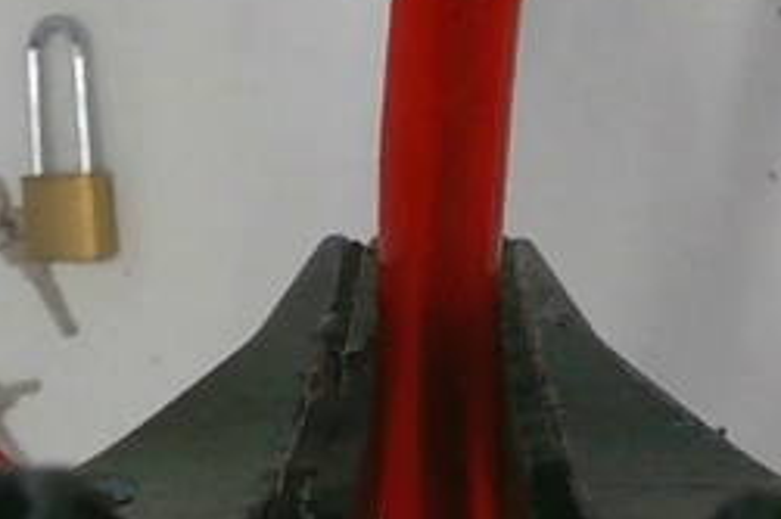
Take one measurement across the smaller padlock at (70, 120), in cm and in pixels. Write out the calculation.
Physical span ~ 7.2 cm
Endpoints: (70, 20), (70, 262)
Apparent span = 262 - 20 = 242 px
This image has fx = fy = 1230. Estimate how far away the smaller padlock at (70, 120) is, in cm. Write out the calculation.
Distance = focal length * physical span / apparent span = 1230 * 7.2 / 242 = 36.6 cm
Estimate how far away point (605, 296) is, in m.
0.288
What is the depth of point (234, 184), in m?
0.340
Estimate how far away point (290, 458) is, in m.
0.080
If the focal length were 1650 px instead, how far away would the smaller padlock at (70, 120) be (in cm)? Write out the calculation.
Distance = focal length * physical span / apparent span = 1650 * 7.2 / 242 = 49.1 cm
